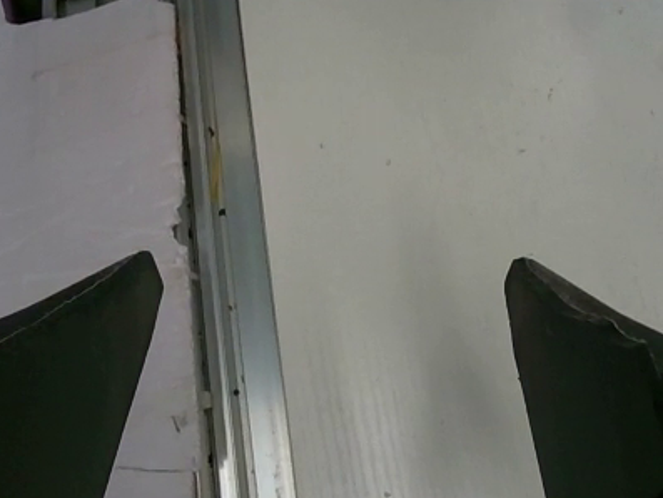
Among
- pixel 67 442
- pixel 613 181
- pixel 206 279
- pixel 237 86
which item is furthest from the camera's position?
pixel 237 86

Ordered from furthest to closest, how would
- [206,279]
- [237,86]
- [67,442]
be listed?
[237,86] > [206,279] > [67,442]

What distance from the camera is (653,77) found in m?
0.30

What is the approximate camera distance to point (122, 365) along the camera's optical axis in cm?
13.0

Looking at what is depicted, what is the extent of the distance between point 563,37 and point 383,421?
207mm

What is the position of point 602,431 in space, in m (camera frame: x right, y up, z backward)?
(0.039, -0.026, -0.094)

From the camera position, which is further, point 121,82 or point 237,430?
point 121,82

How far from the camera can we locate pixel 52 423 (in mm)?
102

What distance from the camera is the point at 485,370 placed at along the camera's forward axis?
0.951ft

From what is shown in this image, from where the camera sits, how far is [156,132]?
375 millimetres

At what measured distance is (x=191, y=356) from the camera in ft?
1.08

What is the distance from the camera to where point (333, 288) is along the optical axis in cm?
32.1

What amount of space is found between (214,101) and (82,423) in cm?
29.1

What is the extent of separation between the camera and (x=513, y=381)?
0.936ft

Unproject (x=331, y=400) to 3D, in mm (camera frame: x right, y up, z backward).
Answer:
(0, -69, -307)

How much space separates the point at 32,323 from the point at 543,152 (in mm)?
258

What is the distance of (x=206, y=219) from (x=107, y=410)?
240mm

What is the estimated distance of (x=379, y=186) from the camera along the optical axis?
328mm

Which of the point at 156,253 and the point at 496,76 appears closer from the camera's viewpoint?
the point at 496,76

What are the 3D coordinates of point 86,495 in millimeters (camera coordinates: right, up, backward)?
(-42, -42, -116)

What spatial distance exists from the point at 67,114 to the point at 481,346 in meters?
0.28

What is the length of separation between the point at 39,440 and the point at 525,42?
0.30 m

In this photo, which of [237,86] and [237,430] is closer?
[237,430]
